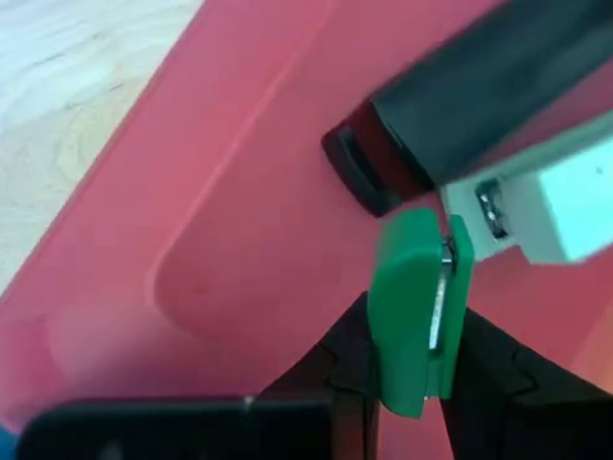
To reach the black stapler at 489,104, does the pink tray at 220,243 need to go left or right, judging by the image? Format: JSON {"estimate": "right"}
Which way along the image's horizontal axis does the small green stapler at 409,300 need to go to meet the pink tray at 220,243? Reply with left or right. Format: JSON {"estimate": "left"}
Is the small green stapler at 409,300 less broad than 0.04 m? Format: JSON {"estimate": true}
Which way does the black stapler at 489,104 need to move relative to the camera to reach the small green stapler at 409,300, farther or closer? Format: JSON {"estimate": "closer"}
The small green stapler at 409,300 is fixed. To meet it, should the pink tray at 220,243 go farther from the camera or closer to the camera? Reply with one of those two words. Format: JSON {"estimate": "closer"}
Should the black stapler at 489,104 go down or up in the frame in order to reach the small green stapler at 409,300? Format: JSON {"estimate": "down"}
Where is the pink tray at 220,243 vertically in the frame compared to the black stapler at 489,104, up or down? Format: JSON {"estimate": "down"}
